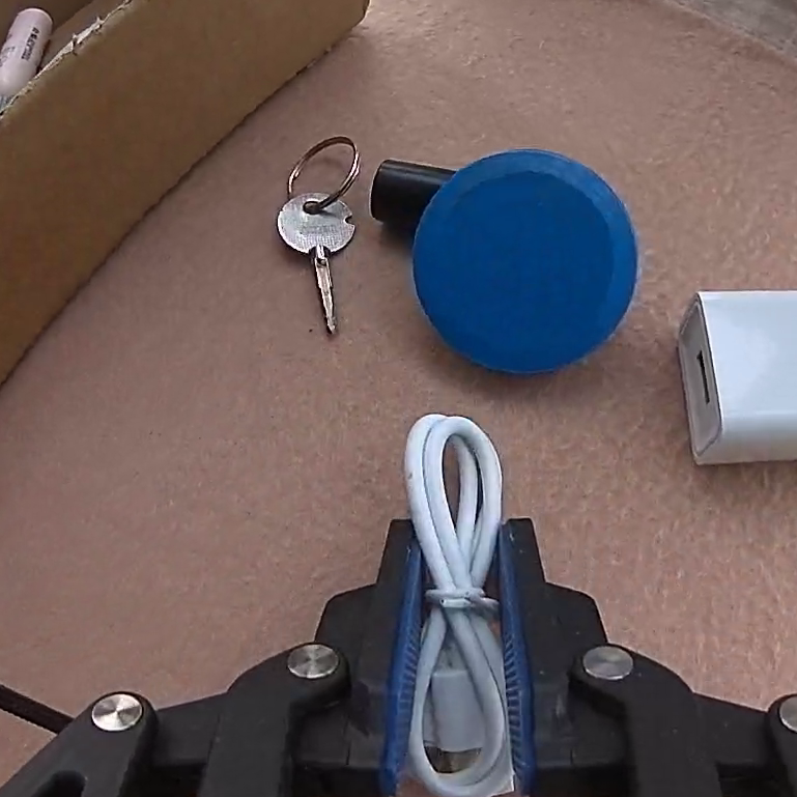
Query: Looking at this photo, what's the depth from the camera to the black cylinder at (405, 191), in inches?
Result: I'd estimate 6.1 in.
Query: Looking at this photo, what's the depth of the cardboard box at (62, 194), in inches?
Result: I'd estimate 5.4 in.
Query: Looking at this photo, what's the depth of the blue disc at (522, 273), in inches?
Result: I'd estimate 5.2 in.
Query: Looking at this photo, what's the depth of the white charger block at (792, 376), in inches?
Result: I'd estimate 4.7 in.
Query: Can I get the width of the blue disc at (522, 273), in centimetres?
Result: Close to 4.8 cm.
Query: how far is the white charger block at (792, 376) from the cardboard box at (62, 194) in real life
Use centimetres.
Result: Roughly 17.8 cm.
